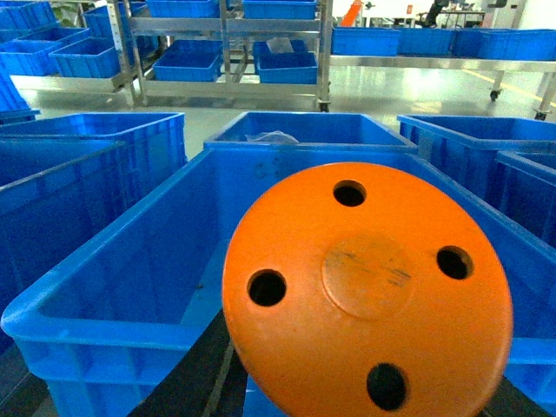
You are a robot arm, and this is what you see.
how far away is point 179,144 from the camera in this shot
about 0.954 m

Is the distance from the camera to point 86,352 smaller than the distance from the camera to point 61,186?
yes

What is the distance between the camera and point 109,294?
about 0.236 m

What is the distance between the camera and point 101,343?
about 0.150 m

